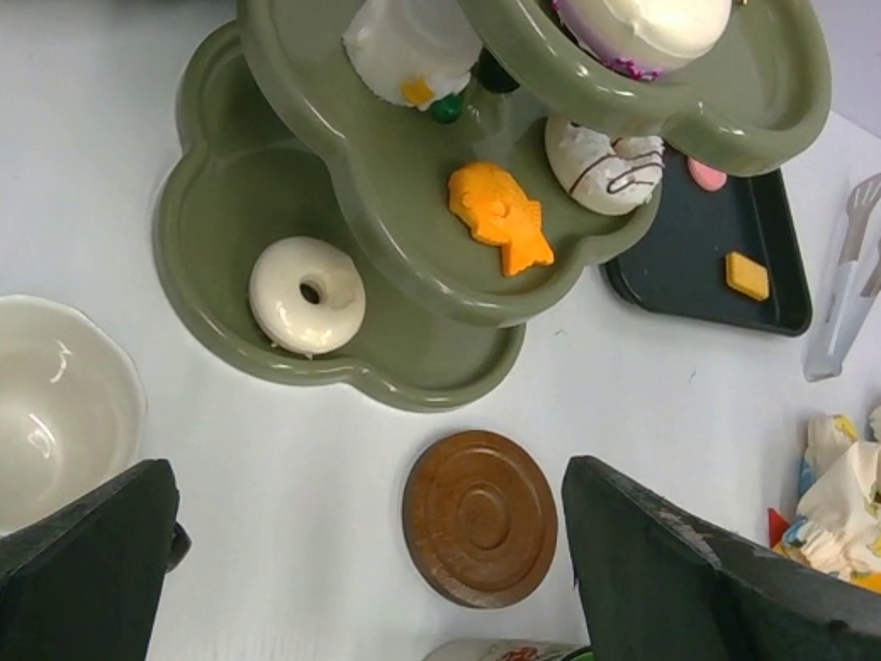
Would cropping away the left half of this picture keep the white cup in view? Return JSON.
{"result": "no"}
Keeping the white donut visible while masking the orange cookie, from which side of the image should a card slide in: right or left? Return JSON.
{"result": "right"}
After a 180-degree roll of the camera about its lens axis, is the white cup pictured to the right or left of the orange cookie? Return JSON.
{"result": "right"}
